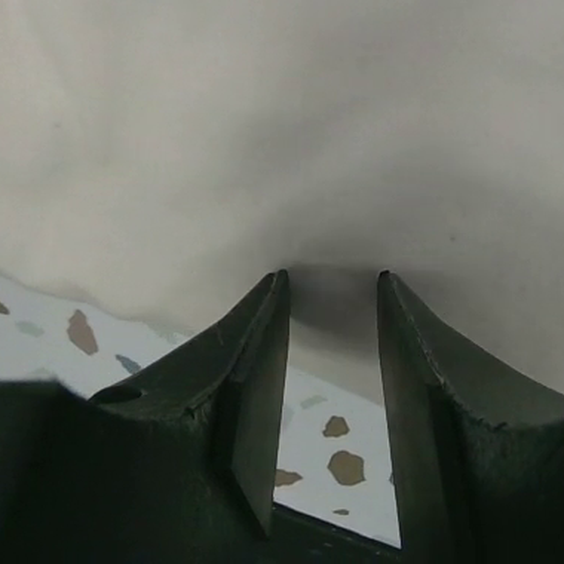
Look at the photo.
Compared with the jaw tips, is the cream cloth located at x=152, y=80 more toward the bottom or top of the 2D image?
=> top
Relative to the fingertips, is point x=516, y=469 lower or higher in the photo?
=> lower
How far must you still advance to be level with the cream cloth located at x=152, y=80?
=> 34 millimeters
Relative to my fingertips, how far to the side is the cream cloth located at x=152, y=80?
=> 43 millimeters left
